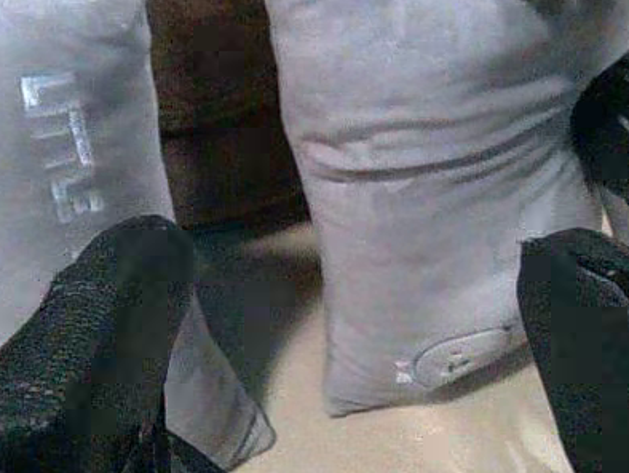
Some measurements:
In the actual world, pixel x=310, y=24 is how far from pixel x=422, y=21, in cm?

5.7 cm

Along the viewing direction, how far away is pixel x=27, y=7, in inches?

11.5 in

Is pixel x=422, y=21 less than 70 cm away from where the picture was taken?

Yes

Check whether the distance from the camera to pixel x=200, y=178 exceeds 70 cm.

No

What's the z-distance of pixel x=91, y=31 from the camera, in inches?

11.9 in

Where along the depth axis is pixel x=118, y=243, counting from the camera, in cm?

8.5 cm

